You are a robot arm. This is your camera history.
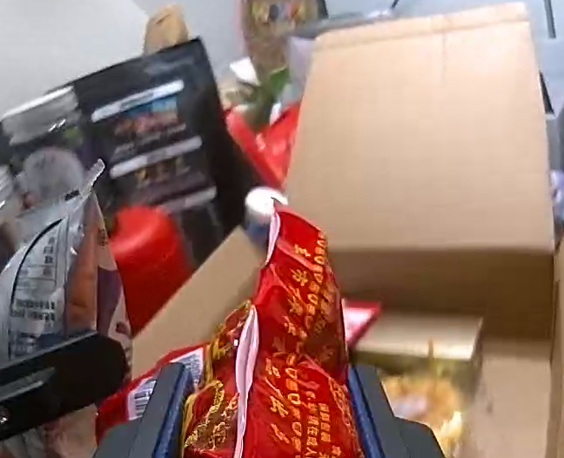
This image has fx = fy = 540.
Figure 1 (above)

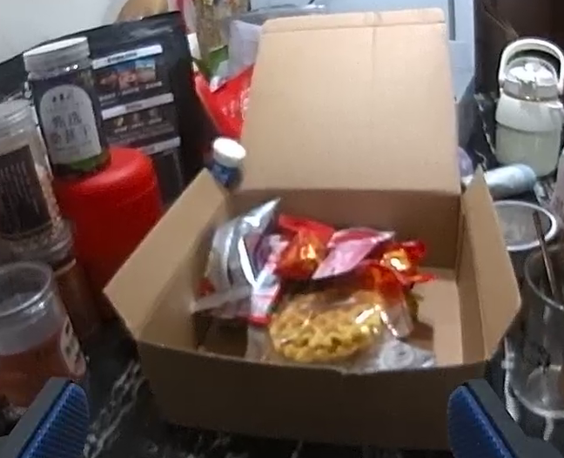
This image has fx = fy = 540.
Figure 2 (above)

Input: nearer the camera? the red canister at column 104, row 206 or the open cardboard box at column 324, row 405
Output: The open cardboard box
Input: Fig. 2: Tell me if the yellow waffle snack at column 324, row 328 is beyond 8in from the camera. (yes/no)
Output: Yes
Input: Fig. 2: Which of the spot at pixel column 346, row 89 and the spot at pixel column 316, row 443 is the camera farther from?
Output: The spot at pixel column 346, row 89
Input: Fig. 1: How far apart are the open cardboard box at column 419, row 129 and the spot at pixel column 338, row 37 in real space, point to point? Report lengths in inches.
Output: 6.2in
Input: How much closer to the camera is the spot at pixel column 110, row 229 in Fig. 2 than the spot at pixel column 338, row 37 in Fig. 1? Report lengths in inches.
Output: 2.8in
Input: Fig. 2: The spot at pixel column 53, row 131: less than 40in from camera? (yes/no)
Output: Yes
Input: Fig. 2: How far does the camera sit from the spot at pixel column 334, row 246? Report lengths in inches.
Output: 19.2in
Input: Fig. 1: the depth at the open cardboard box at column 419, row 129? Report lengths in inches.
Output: 17.5in
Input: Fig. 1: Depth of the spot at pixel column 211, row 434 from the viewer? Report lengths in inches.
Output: 3.8in
